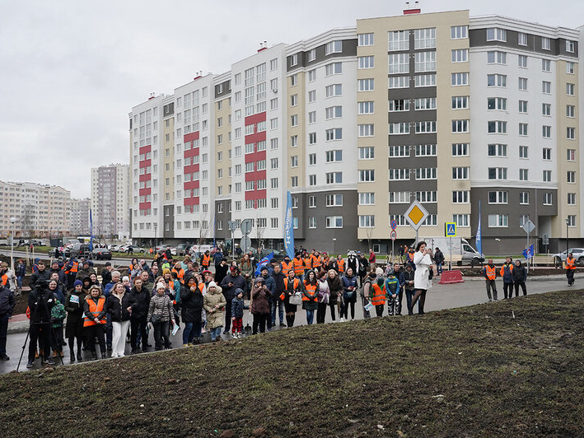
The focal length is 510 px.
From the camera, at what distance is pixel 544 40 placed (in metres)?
58.9

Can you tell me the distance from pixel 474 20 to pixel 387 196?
21488mm

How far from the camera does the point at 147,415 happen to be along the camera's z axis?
6.35 m

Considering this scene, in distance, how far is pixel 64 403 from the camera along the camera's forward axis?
6.95 meters

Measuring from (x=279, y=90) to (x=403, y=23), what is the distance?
1722 cm

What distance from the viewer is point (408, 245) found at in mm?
56118

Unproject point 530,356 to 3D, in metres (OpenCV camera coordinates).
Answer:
(3.96, 2.28, 8.49)

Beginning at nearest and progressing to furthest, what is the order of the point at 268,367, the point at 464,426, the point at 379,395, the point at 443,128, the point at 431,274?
the point at 464,426
the point at 379,395
the point at 268,367
the point at 431,274
the point at 443,128

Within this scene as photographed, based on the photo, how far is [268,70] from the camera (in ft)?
220

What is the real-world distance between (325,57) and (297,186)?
15855 millimetres

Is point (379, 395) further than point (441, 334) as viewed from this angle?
No

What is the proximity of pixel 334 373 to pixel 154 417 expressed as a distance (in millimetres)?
2783

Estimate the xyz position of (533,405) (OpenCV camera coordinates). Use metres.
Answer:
(2.91, 2.25, 6.16)

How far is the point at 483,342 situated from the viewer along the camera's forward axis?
971cm

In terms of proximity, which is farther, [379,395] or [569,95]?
[569,95]

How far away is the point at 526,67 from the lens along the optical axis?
190 feet

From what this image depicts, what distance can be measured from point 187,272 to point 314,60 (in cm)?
5228

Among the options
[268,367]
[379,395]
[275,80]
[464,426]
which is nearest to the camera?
[464,426]

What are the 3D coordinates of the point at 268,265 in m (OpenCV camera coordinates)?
(-0.82, 1.65, 18.04)

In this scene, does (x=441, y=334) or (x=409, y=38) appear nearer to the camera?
(x=441, y=334)

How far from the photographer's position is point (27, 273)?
3484cm

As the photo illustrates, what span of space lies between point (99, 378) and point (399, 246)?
51.1 meters

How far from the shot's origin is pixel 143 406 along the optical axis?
665cm
